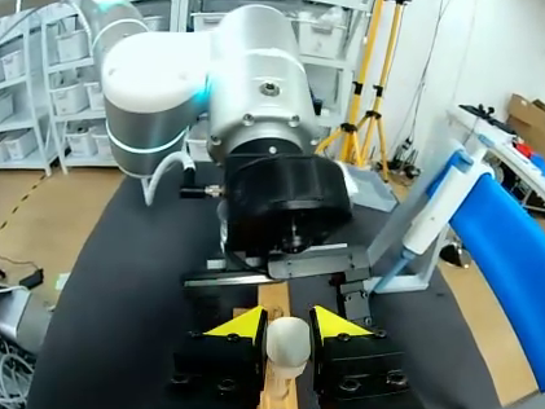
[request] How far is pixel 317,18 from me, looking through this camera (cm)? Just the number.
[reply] 132.8
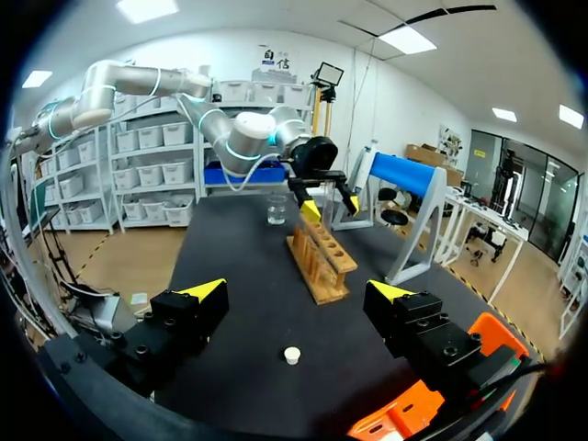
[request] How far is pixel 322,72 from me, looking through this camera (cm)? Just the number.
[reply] 148.2
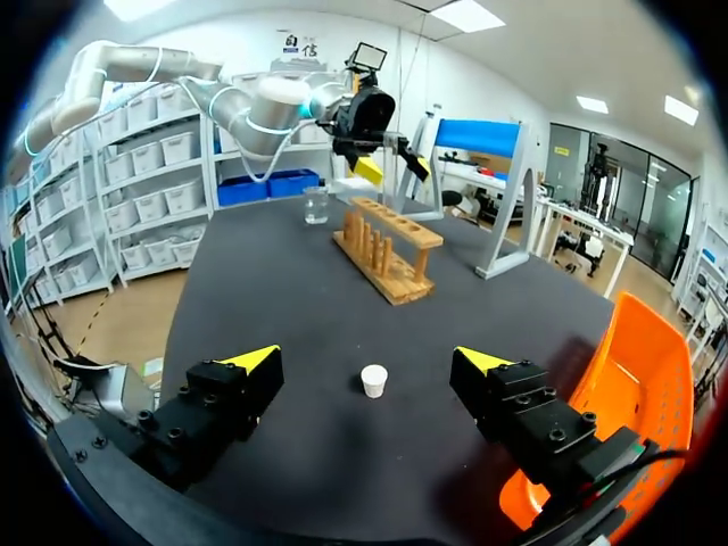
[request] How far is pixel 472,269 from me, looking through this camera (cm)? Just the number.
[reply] 39.9
